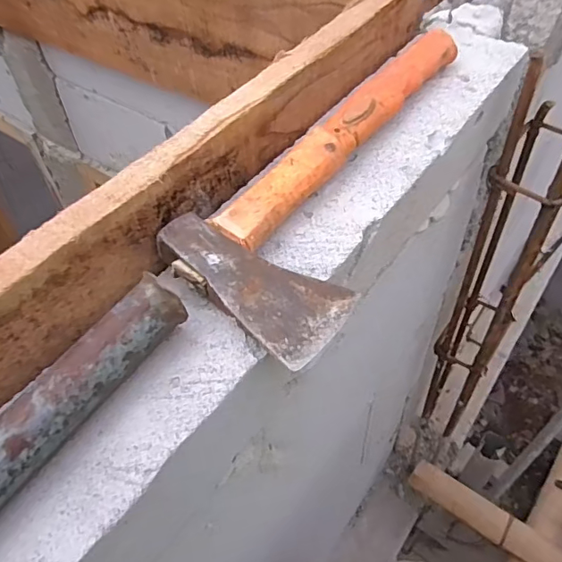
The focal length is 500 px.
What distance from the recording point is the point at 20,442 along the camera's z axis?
0.552 ft

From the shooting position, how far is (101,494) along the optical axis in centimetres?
18.1

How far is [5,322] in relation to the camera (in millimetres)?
196

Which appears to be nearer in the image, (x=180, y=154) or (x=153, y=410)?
(x=153, y=410)

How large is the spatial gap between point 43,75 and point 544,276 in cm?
108.3

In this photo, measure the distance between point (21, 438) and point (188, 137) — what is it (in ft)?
0.50

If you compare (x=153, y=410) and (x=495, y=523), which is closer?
(x=153, y=410)

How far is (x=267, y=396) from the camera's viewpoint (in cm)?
25.2

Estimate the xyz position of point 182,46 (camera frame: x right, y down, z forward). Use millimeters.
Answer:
(-108, -257, 554)

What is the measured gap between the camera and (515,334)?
1.01m

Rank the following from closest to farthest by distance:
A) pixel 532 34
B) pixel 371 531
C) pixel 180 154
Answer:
pixel 180 154
pixel 532 34
pixel 371 531

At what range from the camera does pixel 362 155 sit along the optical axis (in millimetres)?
298

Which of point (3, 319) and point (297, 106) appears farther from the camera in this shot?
point (297, 106)

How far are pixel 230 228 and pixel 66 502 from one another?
0.428ft

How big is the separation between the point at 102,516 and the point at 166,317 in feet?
0.24

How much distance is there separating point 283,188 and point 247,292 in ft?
0.21

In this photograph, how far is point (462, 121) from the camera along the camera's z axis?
319 mm

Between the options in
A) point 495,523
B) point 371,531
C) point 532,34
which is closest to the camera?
point 532,34

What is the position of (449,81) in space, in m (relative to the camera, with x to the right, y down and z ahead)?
(0.114, -0.134, 0.342)

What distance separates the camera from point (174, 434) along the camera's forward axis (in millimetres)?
192

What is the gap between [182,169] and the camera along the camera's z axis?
0.24m

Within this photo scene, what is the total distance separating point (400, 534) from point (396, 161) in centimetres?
67.8

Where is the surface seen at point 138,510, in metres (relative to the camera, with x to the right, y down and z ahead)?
(-0.052, 0.084, 0.185)
